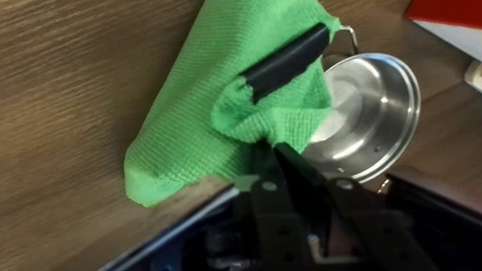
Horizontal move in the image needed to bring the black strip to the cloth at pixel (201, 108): left.
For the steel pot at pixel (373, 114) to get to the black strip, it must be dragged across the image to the left.
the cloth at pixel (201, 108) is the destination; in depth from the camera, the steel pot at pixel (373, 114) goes closer
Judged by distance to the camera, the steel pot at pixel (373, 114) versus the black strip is farther.
